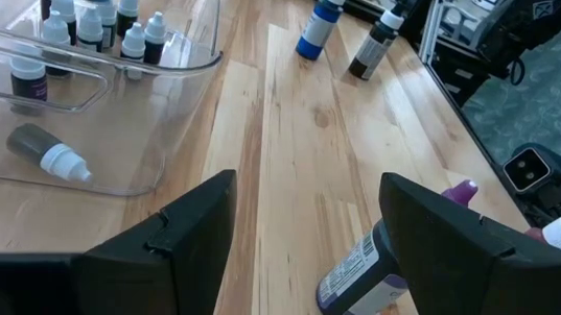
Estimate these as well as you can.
Does the white cap @ <63, 163> lie left or right of the jaws?
Answer:
left
sideways offset the small bottle @ <32, 143> vs gripper
Give it in cm. Number only. Positive means right.
Answer:
-15.4
How far in front of the tool tip does the white cap @ <63, 163> sit along the gripper's pointing direction, ignoring sideways offset in cm? Number only.
Answer:
7.6
What is the depth gap between the gripper fingertips and the small bottle @ <32, 143>, along the approach direction only in cm? Number only.
Answer:
7.9
